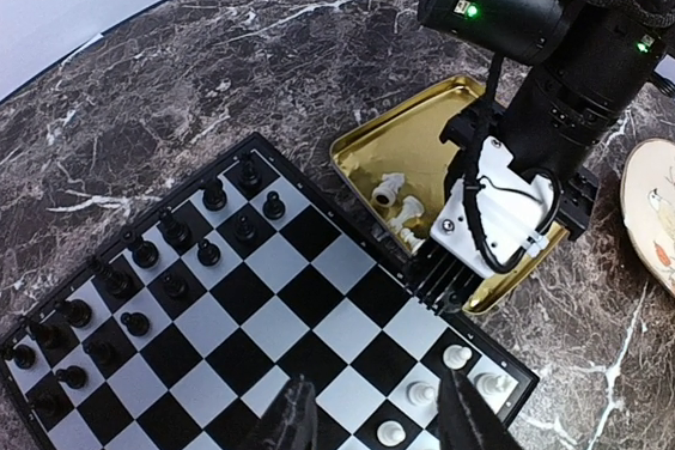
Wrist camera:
Question: Q: how far are the fingertips from the board located at x=272, y=295 (centimetres)?
Answer: 17.4

